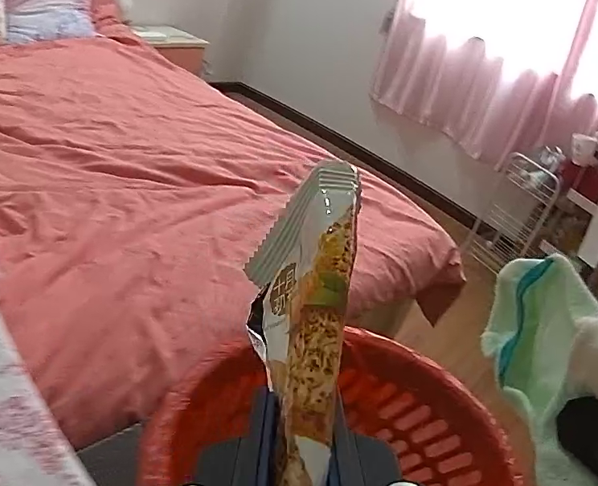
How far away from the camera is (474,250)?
2.262m

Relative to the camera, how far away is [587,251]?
164.7 centimetres

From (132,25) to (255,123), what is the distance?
57.23 inches

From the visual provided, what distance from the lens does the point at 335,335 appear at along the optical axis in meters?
0.101

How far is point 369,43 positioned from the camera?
261.7 cm

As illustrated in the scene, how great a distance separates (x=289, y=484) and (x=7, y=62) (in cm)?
189.1

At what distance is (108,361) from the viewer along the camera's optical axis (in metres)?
0.614

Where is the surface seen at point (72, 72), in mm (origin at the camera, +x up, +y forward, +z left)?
(601, 1522, 777)

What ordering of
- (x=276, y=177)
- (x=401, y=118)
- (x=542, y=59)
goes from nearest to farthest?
(x=276, y=177) → (x=542, y=59) → (x=401, y=118)

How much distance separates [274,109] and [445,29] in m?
1.259

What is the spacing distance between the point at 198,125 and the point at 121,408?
964mm

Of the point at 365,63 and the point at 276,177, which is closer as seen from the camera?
the point at 276,177

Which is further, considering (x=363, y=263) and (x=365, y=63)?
(x=365, y=63)

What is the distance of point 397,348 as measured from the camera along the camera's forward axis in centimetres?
40.5

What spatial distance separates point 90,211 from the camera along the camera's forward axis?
888mm

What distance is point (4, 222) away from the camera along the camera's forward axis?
79.1 centimetres

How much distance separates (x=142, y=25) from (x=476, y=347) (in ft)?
7.624

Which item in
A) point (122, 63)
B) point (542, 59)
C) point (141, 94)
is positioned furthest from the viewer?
point (542, 59)

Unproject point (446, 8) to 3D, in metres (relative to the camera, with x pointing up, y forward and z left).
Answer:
(1.199, 2.240, -0.740)

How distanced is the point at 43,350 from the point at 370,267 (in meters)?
0.643

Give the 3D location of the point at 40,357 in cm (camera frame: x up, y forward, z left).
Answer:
(-14.5, 57.3, 33.8)

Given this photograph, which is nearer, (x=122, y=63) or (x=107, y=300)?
(x=107, y=300)

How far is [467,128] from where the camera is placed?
2311 millimetres
